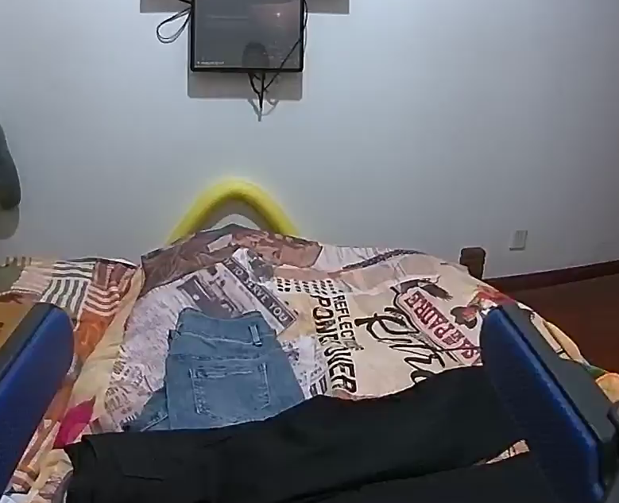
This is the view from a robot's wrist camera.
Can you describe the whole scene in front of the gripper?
A bed with a colourful, printed cover stands near a pale wall, with folded blue jeans and a black garment lying on it. A dark screen with loose cables is mounted on the wall above, and a yellow curved tube shows behind the far edge of the bed. Two blue gripper jaws reach in from the left and right sides.

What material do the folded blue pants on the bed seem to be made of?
Denim

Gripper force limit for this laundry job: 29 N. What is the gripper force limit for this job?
29 N

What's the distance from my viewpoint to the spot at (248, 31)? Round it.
The spot at (248, 31) sits 5 ft from the camera.

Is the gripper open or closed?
The gripper is open, with its two jaws wide apart.

